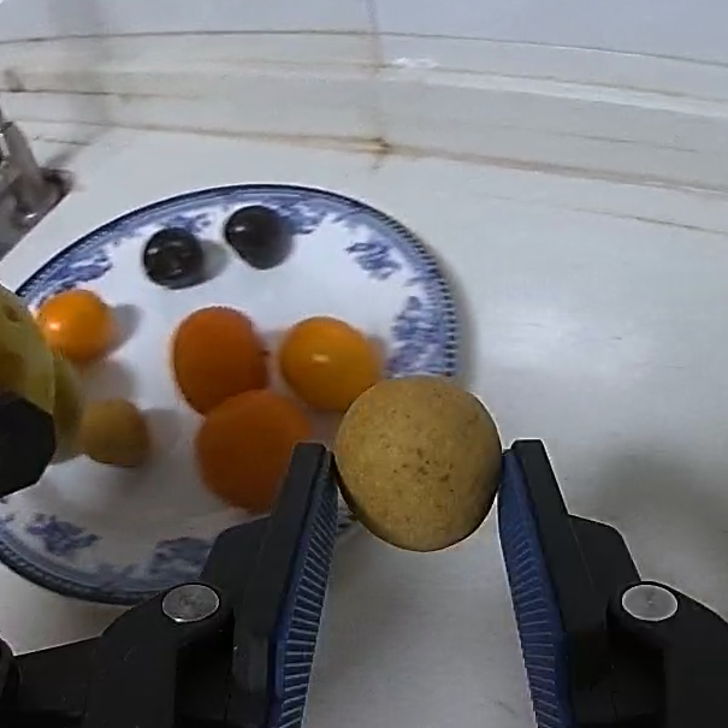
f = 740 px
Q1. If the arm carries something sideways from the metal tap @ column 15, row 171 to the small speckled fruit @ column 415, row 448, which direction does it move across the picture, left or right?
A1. Right.

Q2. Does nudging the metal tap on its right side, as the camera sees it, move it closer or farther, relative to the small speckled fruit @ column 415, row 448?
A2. Farther.

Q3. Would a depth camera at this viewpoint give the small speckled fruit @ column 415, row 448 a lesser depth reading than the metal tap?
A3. Yes.

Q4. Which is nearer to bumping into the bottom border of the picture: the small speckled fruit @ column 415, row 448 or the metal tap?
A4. The small speckled fruit.

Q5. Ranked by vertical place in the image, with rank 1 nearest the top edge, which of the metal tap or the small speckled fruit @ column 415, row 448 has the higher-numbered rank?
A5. The small speckled fruit.

